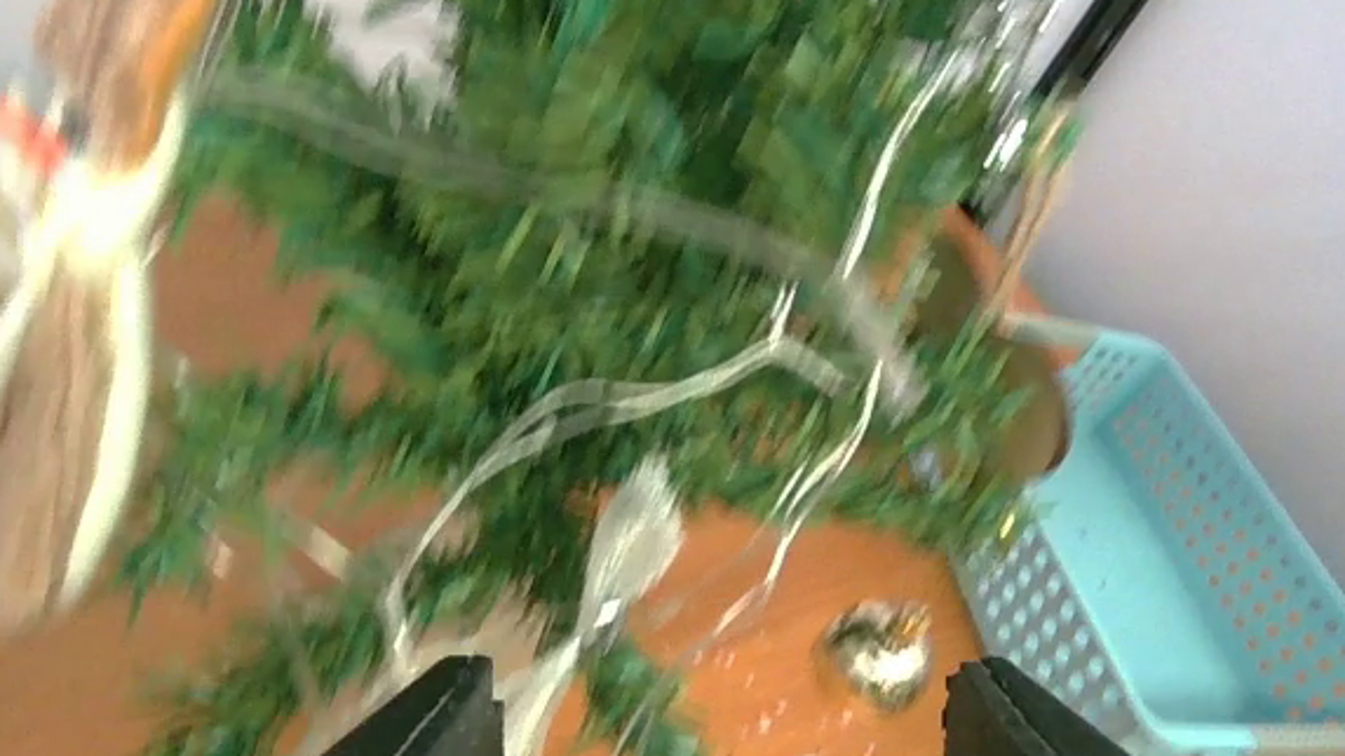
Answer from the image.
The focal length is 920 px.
From this photo, how wide is the silver glitter ornament? Measure in centimeters.
3.6
Work out which of the silver glitter ornament and the tree is closer to the camera.
tree
Depth reading at the basket? Measure in centimeters.
59.2
